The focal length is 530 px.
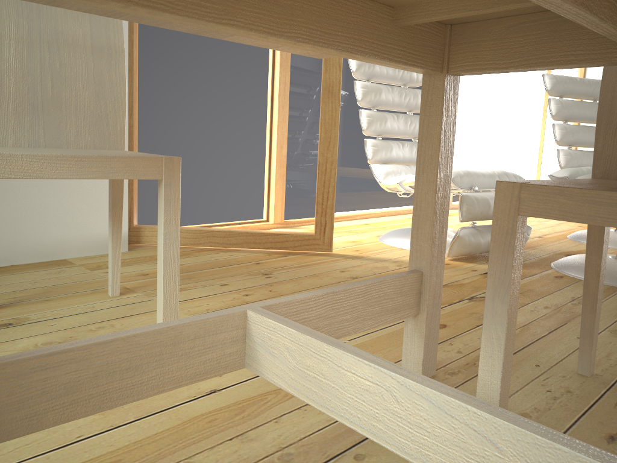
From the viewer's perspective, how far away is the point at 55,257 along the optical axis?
2022 mm

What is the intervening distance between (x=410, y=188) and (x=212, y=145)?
948 mm

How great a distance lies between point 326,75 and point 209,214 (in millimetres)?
776

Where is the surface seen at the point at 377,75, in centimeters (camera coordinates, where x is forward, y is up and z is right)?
(290, 76, 37)

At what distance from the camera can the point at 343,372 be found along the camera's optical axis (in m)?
0.65

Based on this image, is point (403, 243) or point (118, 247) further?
point (403, 243)

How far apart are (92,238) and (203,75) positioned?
2.64ft

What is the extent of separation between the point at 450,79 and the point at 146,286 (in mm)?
1159

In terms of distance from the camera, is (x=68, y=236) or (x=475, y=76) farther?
(x=475, y=76)

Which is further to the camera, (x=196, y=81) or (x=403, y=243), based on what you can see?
(x=403, y=243)

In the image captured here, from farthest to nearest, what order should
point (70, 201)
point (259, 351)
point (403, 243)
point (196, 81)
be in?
1. point (403, 243)
2. point (196, 81)
3. point (70, 201)
4. point (259, 351)

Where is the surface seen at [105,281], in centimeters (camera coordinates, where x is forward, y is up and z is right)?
(176, -22, -67)

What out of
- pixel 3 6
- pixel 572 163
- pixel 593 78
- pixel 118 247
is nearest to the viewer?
pixel 3 6

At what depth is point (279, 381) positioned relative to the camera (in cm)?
75

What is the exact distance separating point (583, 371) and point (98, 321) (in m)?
1.18

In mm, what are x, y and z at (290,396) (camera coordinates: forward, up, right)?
(1025, -347, -35)

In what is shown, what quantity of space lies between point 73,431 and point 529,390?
87 centimetres

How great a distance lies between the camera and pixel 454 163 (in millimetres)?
4321

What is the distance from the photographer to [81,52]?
1.42 m

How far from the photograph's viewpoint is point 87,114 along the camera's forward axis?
1437 mm

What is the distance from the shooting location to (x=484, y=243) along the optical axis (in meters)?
2.38

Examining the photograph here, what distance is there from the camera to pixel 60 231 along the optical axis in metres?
2.02

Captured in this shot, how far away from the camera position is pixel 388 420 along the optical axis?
0.61m
